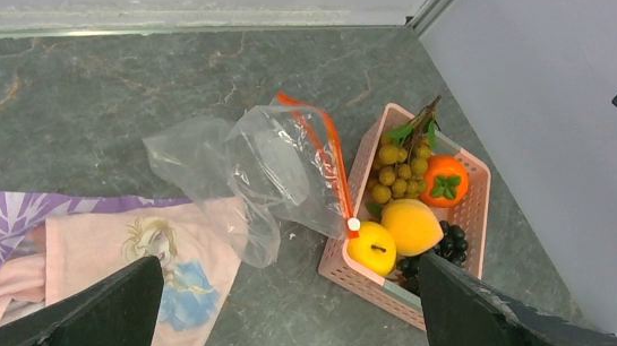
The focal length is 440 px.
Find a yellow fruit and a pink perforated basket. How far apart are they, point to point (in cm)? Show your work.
Yellow fruit: at (414, 226), depth ≈ 59.2 cm
Pink perforated basket: at (470, 214), depth ≈ 68.9 cm
Gap in the image plane ≈ 11.5 cm
Depth gap = 68.9 − 59.2 = 9.7 cm
Straight-line distance = √(gap in the image plane² + depth gap²) = √(11.5² + 9.7²) = 15.0 cm
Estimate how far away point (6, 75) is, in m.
0.519
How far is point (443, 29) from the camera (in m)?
0.936
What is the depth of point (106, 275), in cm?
45.4
